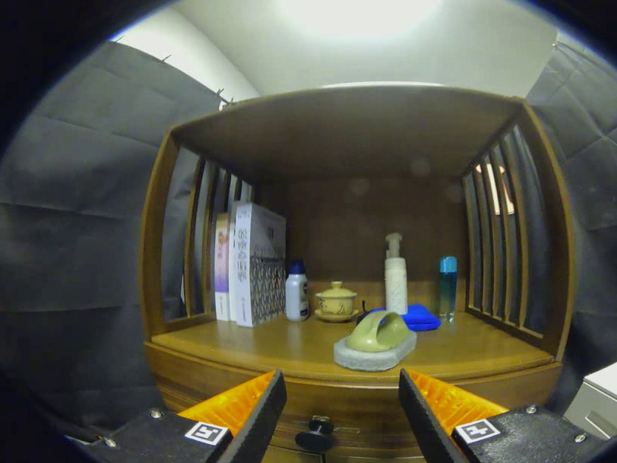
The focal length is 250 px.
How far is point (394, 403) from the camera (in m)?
0.21
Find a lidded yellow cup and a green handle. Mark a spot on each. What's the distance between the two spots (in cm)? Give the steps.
Lidded yellow cup: pixel (335, 302), depth: about 45.9 cm
Green handle: pixel (375, 340), depth: about 24.7 cm
Offset in the image plane: about 4.9 cm
Depth offset = 45.9 - 24.7 = 21.2 cm
Total distance = sqrt(offset in the image plane^2 + depth offset^2) = sqrt(4.9^2 + 21.2^2) = 21.8 cm
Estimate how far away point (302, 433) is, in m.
0.19
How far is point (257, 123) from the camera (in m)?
0.30
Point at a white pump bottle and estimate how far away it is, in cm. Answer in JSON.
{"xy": [395, 277], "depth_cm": 48.4}
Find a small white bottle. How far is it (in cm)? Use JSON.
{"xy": [296, 292], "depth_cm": 46.6}
